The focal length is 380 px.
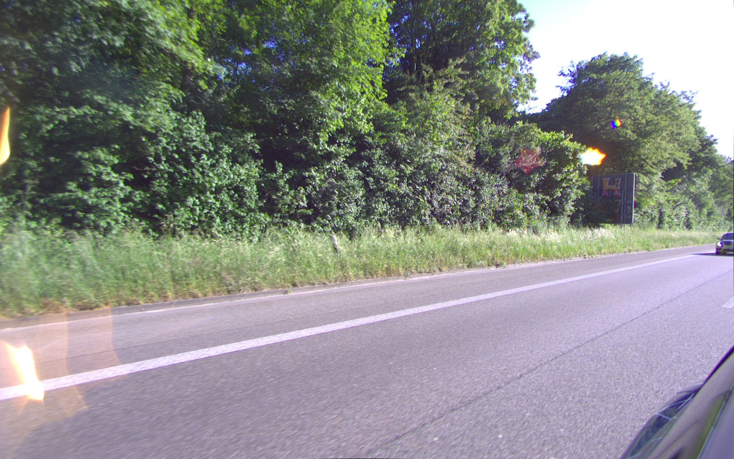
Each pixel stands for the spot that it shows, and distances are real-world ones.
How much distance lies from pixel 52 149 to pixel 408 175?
1198 cm

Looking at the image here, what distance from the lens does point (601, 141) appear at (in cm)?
3704

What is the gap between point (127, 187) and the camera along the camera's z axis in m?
11.9

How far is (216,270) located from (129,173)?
5.23 m

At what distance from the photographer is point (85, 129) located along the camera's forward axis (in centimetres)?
894

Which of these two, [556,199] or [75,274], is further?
[556,199]

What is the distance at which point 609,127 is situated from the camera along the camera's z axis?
32945mm

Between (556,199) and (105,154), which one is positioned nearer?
(105,154)

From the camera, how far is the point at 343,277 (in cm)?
977

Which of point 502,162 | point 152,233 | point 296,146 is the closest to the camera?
point 152,233

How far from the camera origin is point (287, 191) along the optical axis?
13108 mm

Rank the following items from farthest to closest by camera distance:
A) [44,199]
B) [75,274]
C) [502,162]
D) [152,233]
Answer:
[502,162]
[152,233]
[44,199]
[75,274]

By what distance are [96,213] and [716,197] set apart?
9012 centimetres

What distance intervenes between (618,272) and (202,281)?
1302cm

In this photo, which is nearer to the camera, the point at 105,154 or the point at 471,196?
the point at 105,154

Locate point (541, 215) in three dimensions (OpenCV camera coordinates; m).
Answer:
(11.76, -0.62, 24.90)

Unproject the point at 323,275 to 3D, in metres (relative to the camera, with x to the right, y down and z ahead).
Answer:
(-0.95, 1.20, 9.38)

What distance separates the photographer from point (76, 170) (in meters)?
9.47

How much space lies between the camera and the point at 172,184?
10596 millimetres

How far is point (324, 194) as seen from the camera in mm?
13833

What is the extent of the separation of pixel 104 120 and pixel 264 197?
16.0ft

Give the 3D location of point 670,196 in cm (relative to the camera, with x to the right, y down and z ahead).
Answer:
(4077, -369, 5015)

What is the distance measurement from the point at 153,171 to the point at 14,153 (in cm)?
286
